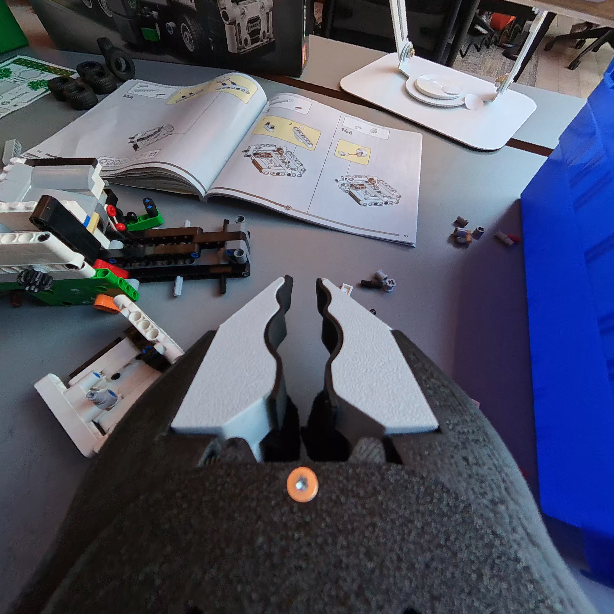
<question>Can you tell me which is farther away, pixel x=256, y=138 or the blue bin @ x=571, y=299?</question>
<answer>pixel x=256, y=138</answer>
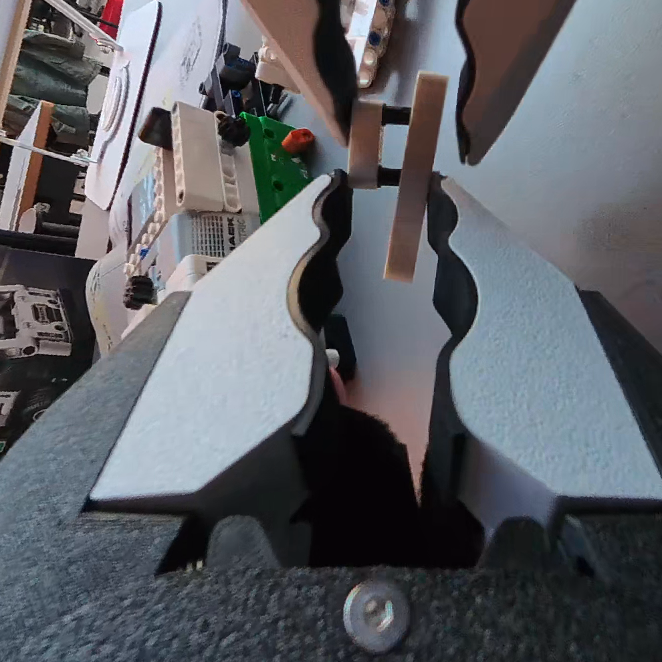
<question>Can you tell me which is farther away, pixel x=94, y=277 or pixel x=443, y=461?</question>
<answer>pixel x=94, y=277</answer>
